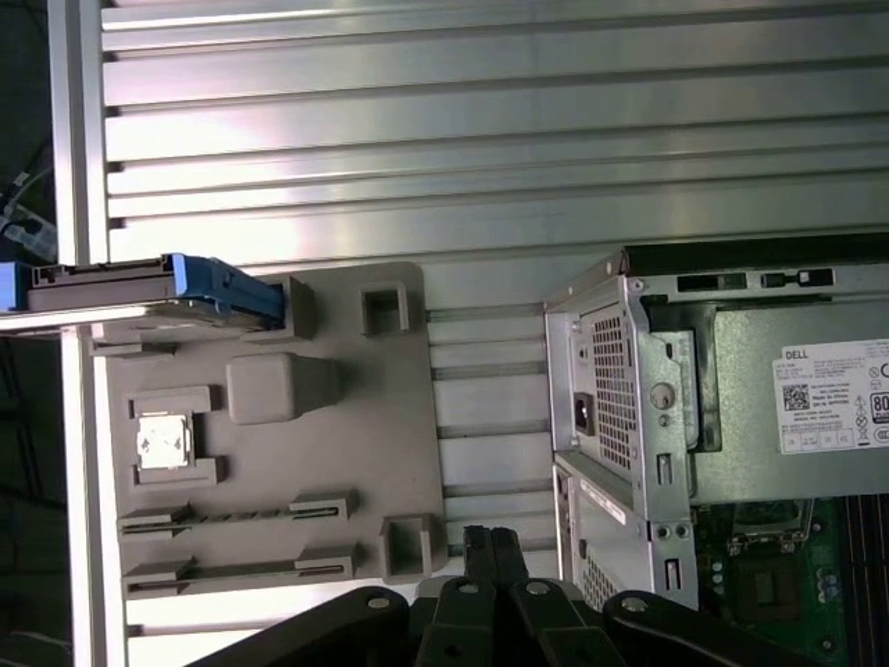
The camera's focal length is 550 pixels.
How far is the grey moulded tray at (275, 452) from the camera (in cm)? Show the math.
Physical size ≈ 21.6 cm
Opposite edges: (114, 450), (434, 418)
Size in pixels = √((434 − 114)² + (450 − 418)²) = 322 px
Distance from the camera = focal length × physical size / size in pixels = 550 × 21.6 / 322 = 36.9 cm
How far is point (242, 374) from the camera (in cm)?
22.9
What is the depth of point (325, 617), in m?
0.10
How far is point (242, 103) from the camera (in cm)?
38.0
